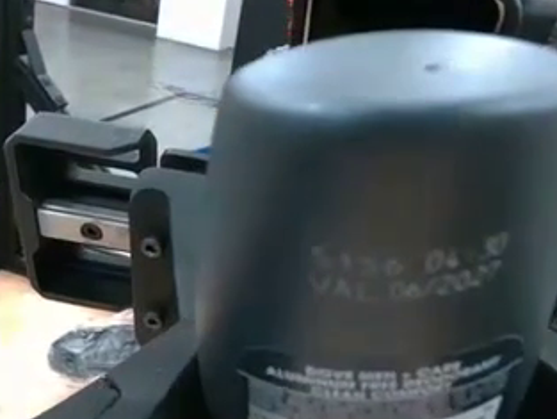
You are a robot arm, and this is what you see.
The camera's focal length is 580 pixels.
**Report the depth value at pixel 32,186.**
0.147 metres

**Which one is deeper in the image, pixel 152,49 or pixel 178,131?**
Pixel 152,49

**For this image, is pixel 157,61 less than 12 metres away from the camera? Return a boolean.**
True

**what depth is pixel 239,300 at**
0.069 metres

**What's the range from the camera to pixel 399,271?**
0.061 metres

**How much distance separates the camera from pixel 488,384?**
0.070 metres

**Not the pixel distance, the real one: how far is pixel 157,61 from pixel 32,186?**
5.070 metres

